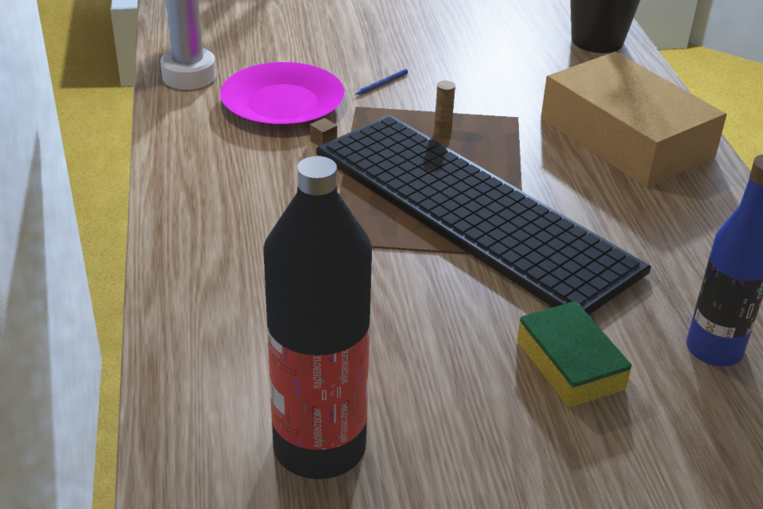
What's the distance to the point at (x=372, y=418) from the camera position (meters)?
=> 1.04
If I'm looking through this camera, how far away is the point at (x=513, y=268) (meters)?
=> 1.20
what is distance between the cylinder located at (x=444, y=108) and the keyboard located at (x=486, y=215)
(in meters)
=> 0.21
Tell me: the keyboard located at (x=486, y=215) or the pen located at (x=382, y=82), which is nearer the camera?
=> keyboard
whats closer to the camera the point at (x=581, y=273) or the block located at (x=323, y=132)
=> point at (x=581, y=273)
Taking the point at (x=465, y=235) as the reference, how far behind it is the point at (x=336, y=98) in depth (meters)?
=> 0.24
